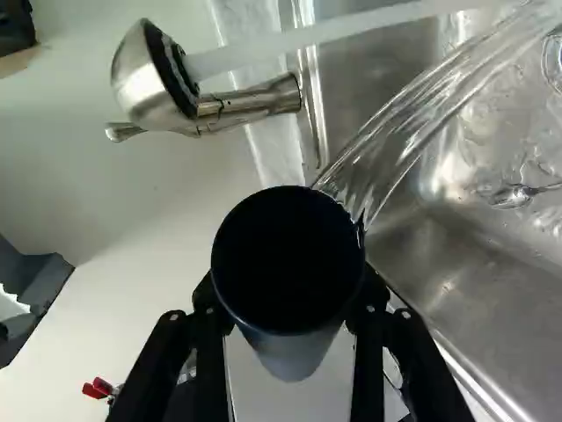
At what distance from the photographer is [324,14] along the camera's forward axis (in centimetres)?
26.2

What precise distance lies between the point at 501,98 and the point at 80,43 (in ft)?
1.964

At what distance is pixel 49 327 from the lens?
0.471 m

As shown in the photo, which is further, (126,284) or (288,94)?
(126,284)

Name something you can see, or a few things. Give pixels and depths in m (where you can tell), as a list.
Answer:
- sink (466,281): 0.277 m
- metal utensil (518,193): 0.282 m
- cup (293,352)
- faucet (244,105): 0.277 m

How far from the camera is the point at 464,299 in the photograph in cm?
26.5

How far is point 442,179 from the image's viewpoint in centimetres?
37.4

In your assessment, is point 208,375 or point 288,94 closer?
point 208,375

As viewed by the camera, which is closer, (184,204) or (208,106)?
(208,106)

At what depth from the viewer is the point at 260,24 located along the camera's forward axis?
351 mm

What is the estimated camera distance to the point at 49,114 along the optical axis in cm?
33.2

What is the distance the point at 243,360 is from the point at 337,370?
0.687 ft

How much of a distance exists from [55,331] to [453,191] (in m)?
0.898

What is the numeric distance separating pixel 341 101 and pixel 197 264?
18.82 inches

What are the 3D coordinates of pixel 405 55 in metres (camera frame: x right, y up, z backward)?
(0.181, 0.225, -0.303)

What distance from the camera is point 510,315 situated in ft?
0.742

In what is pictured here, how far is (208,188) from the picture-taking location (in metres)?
0.465

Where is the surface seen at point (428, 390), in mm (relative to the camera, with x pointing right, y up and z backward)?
(61, -75, -80)
